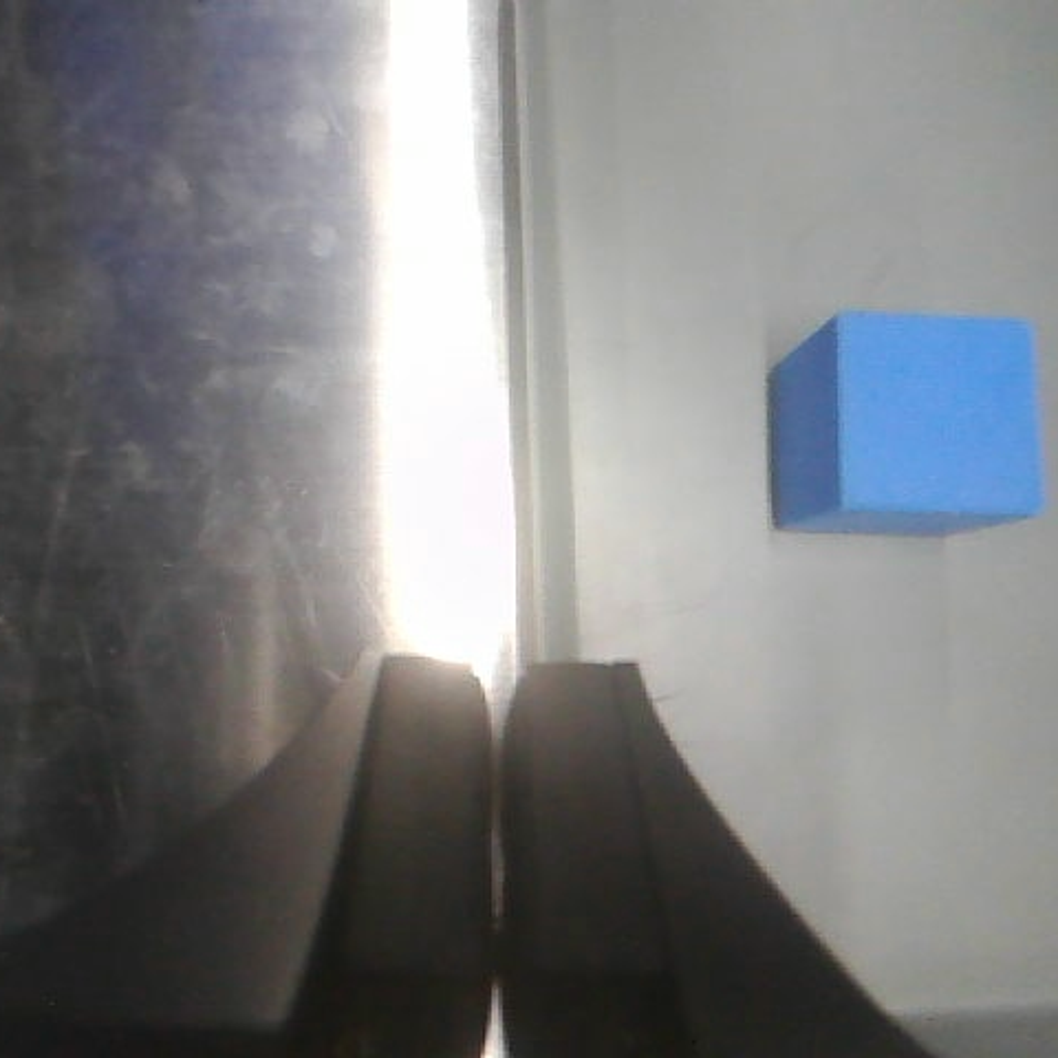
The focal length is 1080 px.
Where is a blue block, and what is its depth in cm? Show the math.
Pixel: (902, 413)
Endpoints: (772, 423), (1037, 423)
Apparent size = 1037 − 772 = 265 px
Actual size ≈ 4.7 cm
Distance = focal length × actual size ÷ apparent size = 1080 × 4.7 ÷ 265 = 19.2 cm
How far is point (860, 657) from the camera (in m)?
0.216
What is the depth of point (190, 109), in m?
0.242
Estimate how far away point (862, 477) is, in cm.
18.5
